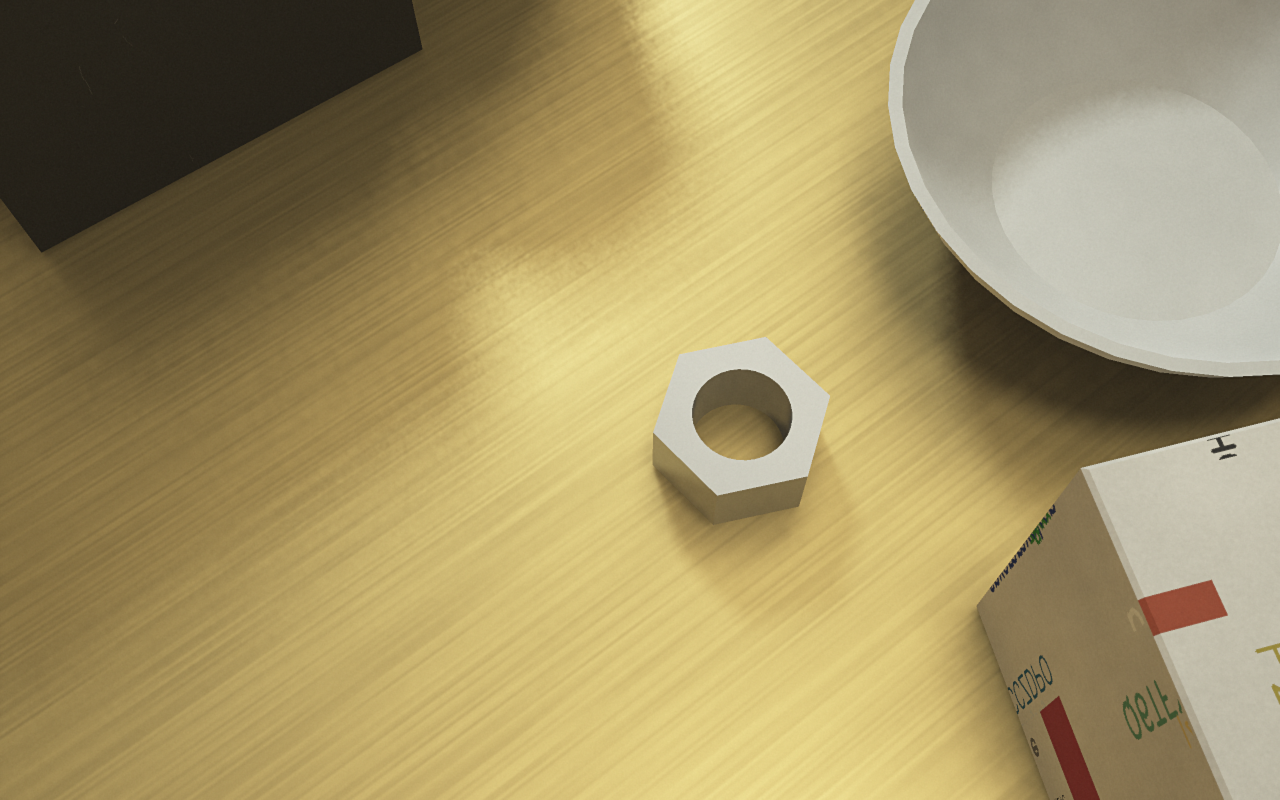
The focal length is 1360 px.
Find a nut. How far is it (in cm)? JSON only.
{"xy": [756, 388], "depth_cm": 28.6}
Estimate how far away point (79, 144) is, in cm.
29.2
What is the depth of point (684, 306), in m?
0.30
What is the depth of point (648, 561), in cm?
27.9
